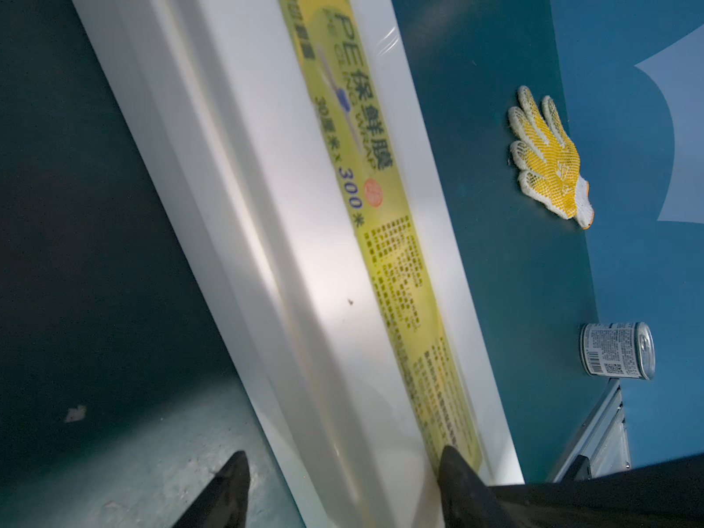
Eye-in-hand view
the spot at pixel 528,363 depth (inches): 12.9
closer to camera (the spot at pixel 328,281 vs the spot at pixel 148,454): spot at pixel 328,281
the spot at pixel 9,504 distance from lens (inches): 3.8
